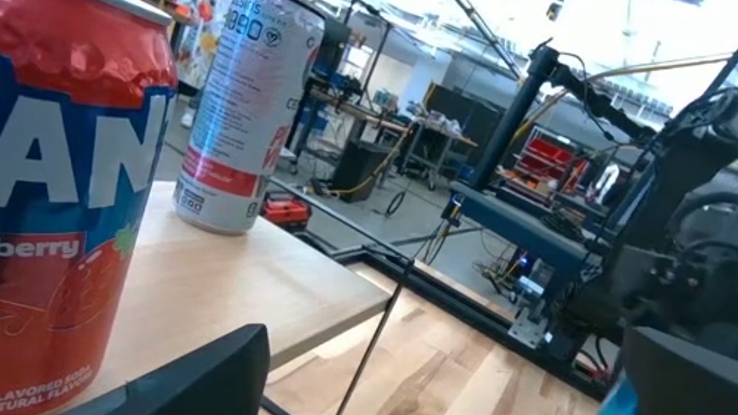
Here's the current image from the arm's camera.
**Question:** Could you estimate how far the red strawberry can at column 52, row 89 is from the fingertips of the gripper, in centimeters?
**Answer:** About 10.4 centimeters.

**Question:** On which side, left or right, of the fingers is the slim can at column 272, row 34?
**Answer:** left

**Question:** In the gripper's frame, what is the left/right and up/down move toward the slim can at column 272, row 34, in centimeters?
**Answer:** Move 9.0 centimeters left and 8.6 centimeters up.

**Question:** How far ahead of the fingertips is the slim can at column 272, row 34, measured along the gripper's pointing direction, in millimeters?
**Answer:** Around 214 millimeters forward.

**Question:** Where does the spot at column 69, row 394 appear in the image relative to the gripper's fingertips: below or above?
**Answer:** The spot at column 69, row 394 appears below the gripper's fingertips in the image.

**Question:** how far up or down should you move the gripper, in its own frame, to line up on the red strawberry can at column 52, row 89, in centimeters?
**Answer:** Go 5.6 centimeters up.

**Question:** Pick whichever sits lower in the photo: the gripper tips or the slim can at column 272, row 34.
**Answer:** In the photo, the gripper tips appear lower than the slim can at column 272, row 34.

